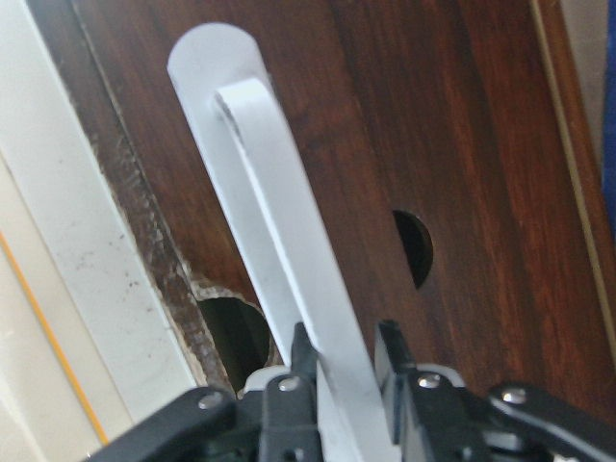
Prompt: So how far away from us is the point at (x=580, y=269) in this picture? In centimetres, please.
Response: 21.7

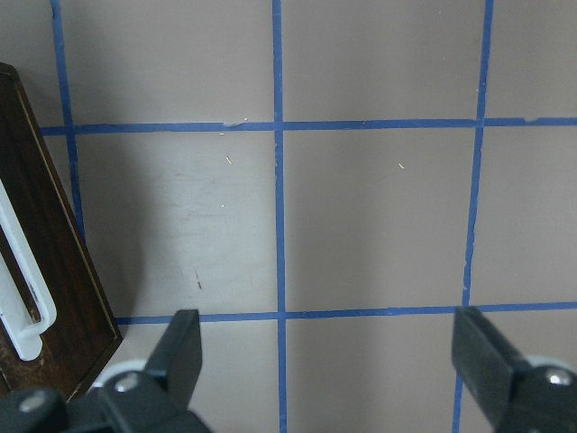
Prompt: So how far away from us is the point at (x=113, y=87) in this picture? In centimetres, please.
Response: 46.9

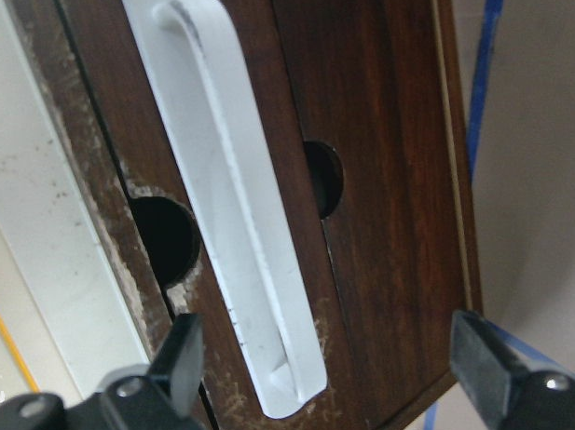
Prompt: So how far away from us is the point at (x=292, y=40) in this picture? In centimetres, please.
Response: 18.8

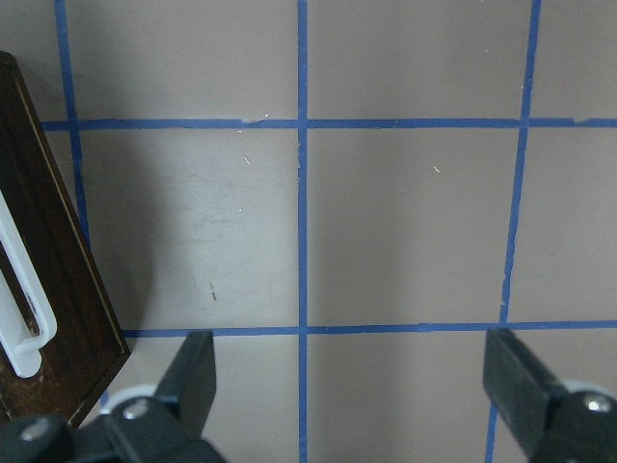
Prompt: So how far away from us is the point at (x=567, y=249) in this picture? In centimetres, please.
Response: 51.6

